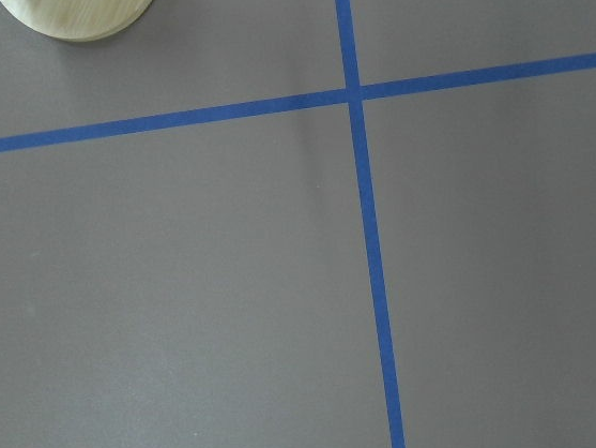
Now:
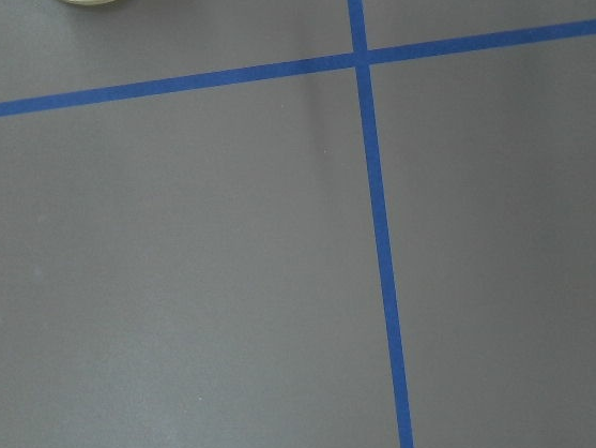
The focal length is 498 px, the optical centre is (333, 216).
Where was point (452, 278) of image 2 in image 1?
[446, 311]
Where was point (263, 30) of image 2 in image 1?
[255, 66]
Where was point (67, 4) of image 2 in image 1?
[58, 41]
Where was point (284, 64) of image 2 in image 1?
[276, 100]
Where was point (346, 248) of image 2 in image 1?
[340, 282]
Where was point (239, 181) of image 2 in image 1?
[232, 217]
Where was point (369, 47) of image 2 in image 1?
[362, 83]
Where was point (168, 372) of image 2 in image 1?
[163, 407]
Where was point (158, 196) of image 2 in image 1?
[151, 232]
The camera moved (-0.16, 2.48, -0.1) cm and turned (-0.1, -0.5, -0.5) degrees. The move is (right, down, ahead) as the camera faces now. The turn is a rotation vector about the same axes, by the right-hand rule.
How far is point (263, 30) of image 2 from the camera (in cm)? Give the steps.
Match in image 1: (255, 66)
Lens distortion: small
Corrected for the turn = (255, 66) rotated by (0.1, 0.5, 0.5) degrees = (261, 65)
Disparity in y = 65 - 30 = 35 px
Pixels from centre = 65 - 216 = -151 px
Depth = (focal length × move down - pixels from centre × move ahead) / disparity = (498 × 2.48 - (-151) × (-0.1)) / 35 = (1235.04 - 15.1) / 35 = 1219.94 / 35 = 34.9 cm
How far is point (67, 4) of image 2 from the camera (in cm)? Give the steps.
Match in image 1: (58, 41)
Lens distortion: small
Corrected for the turn = (58, 41) rotated by (0.1, 0.5, 0.5) degrees = (65, 38)
Disparity in y = 38 - 4 = 34 px
Pixels from centre = 38 - 216 = -178 px
Depth = (focal length × move down - pixels from centre × move ahead) / disparity = (498 × 2.48 - (-178) × (-0.1)) / 34 = (1235.04 - 17.8) / 34 = 1217.24 / 34 = 35.8 cm
